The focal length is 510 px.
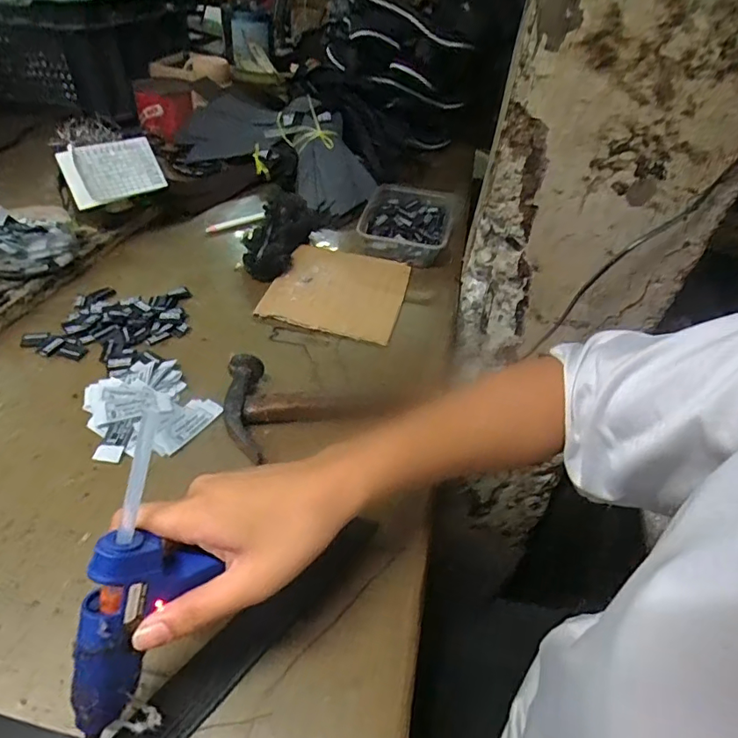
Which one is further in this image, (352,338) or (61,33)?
(61,33)

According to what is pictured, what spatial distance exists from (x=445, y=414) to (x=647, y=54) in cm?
32.7

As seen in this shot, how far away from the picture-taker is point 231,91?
84.6 cm

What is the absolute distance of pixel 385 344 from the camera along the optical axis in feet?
1.828

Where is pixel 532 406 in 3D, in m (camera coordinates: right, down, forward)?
(0.117, 0.027, 0.365)

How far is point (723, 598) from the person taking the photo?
0.210 meters

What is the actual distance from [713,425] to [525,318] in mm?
323

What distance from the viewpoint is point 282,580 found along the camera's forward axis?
0.847ft

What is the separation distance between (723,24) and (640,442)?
322 mm

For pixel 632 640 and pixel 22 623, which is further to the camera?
pixel 22 623

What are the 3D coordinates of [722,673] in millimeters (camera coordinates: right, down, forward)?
(132, 113, 190)

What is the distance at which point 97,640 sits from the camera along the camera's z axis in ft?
0.772

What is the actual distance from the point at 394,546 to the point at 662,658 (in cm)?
20.0

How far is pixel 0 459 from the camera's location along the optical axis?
0.405 meters

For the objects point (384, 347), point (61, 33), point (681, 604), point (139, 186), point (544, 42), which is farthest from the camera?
point (61, 33)

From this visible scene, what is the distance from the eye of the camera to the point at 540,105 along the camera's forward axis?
442 millimetres

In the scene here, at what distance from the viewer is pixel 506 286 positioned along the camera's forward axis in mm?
574

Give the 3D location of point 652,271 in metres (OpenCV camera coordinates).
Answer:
(0.280, -0.096, 0.504)

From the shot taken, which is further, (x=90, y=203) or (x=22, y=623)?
(x=90, y=203)

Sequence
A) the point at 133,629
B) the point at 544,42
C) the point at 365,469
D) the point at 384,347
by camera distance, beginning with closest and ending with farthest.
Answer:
the point at 133,629
the point at 365,469
the point at 544,42
the point at 384,347

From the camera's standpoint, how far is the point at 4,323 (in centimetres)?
51.0

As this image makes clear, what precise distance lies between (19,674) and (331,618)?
0.183m

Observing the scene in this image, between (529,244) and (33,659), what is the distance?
51.0cm
